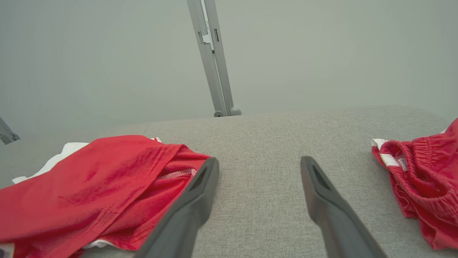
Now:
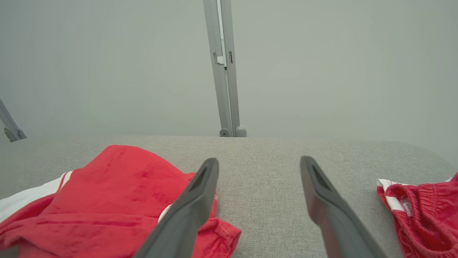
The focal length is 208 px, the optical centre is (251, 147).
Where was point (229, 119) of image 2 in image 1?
[222, 100]
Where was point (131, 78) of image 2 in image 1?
[118, 68]
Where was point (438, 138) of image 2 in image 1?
[434, 100]
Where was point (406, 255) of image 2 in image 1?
[403, 208]
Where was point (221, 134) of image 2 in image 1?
[215, 116]
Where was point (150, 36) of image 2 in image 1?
[131, 21]
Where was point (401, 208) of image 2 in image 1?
[396, 163]
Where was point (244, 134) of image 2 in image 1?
[239, 113]
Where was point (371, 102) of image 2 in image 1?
[364, 69]
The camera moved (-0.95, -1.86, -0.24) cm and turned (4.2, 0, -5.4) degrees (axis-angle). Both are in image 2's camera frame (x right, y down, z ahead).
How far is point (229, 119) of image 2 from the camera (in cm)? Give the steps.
Match in image 1: (222, 100)
Lens distortion: small
Without the rotation = (222, 100) rotated by (-4.2, 0, 5.4) degrees = (226, 113)
Disparity in y = 113 − 119 = -6 px, too small to triangulate
Estimated depth ≈ 76.7 cm
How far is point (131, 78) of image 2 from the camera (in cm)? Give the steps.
Match in image 1: (118, 68)
Lens distortion: small
Without the rotation = (118, 68) rotated by (-4.2, 0, 5.4) degrees = (129, 73)
Disparity in y = 73 − 78 = -5 px, too small to triangulate
Estimated depth ≈ 72.0 cm
